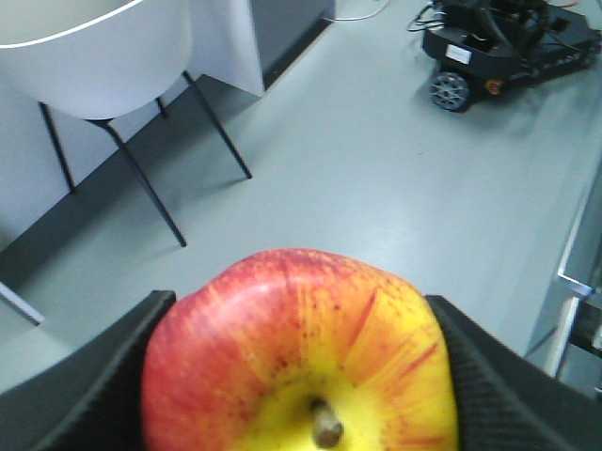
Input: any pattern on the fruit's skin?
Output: Yes, it has blended red and yellow patches with some streaks.
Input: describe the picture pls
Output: A red and yellow fruit with a short stem is right in front of the camera between dark gripper parts, with a grey floor, a white chair and a black wheeled device behind it.
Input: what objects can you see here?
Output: A red and yellow fruit, dark gripper parts, a white chair with dark legs, and a black wheeled device on the floor.
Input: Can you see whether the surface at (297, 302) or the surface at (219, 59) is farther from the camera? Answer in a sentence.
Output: The more distant is the surface at (219, 59).
